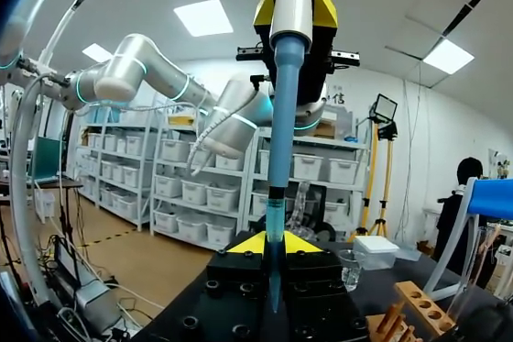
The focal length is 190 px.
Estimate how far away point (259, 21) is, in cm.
12.2
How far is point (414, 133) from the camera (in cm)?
220.6
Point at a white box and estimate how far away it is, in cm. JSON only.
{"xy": [342, 169], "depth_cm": 178.5}
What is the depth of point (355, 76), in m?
2.354
